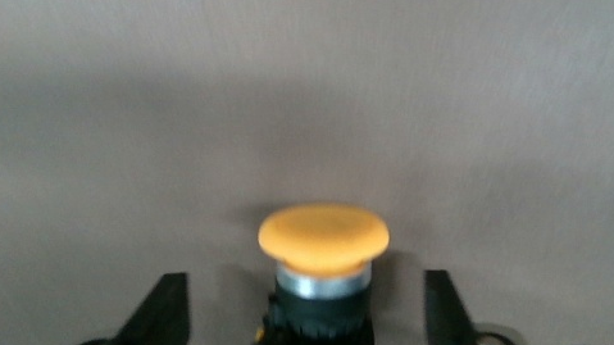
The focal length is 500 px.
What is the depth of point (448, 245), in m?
0.165
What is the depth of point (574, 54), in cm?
16.0
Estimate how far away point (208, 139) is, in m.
0.168
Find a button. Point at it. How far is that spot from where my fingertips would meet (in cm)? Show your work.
Where the fingertips would meet: pixel (306, 287), depth ≈ 16.4 cm
Button: pixel (322, 235), depth ≈ 14.4 cm
Forward = object depth - fingertip depth = 14.4 - 16.4 = -2.0 cm
Right of the fingertips ≈ 0.6 cm
Down from the fingertips ≈ -2.3 cm
Distance = sqrt(forward^2 + right^2 + down^2) = sqrt((-2.0)^2 + 0.6^2 + (-2.3)^2) = 3.1 cm
